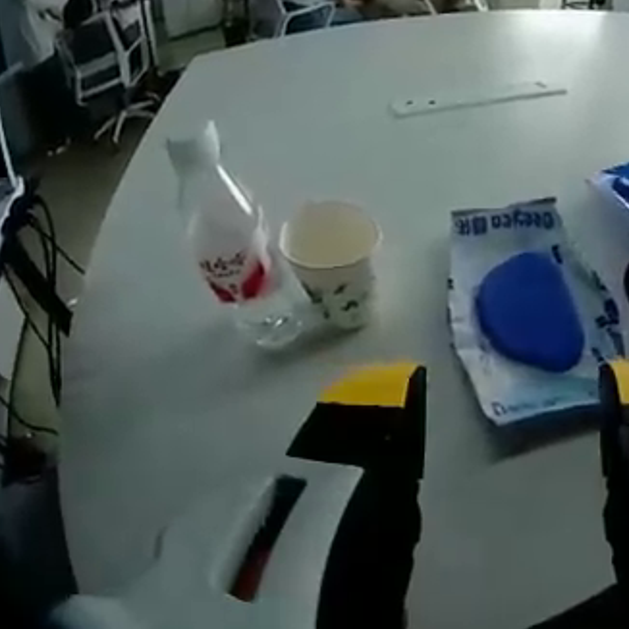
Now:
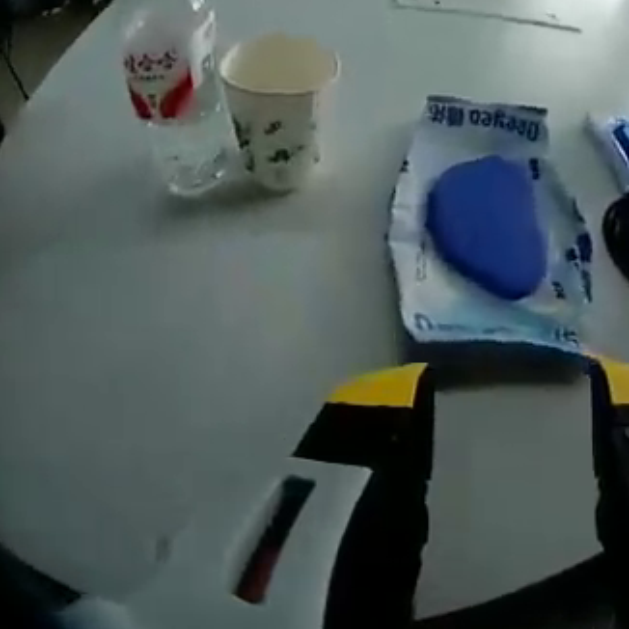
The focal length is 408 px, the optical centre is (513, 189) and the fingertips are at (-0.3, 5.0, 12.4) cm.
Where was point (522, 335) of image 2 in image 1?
[575, 400]
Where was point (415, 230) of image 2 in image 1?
[473, 335]
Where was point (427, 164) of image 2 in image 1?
[468, 276]
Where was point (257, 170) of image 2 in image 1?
[333, 317]
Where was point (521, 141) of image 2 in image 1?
[540, 232]
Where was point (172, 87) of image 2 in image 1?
[248, 276]
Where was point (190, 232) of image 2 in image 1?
[287, 377]
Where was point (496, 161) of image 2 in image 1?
[524, 256]
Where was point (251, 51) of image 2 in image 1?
[300, 224]
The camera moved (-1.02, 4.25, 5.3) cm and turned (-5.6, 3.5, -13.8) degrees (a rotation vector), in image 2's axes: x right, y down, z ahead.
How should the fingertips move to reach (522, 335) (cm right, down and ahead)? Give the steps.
Same point in image 1: (575, 400)
Lens distortion: too large to triangulate
Depth by eye ≈ 18.8 cm
Right of the camera ≈ 0.5 cm
Down from the camera ≈ 7.1 cm
Offset = (right, down, depth) - fingertips = (0.5, 7.1, 18.8) - (-0.3, 5.0, 12.4) = (0.8, 2.1, 6.4) cm
Between the fingers? no
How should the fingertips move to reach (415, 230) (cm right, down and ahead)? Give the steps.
Same point in image 1: (473, 335)
Lens distortion: too large to triangulate
Depth by eye ≈ 22.9 cm
Right of the camera = (x - centre x) * depth / focal length = (415 - 513) * 22.9 / 408 = -5.5 cm
Down from the camera = (y - centre y) * depth / focal length = (230 - 189) * 22.9 / 408 = 2.3 cm
Offset = (right, down, depth) - fingertips = (-5.5, 2.3, 22.9) - (-0.3, 5.0, 12.4) = (-5.2, -2.7, 10.5) cm
Between the fingers? no
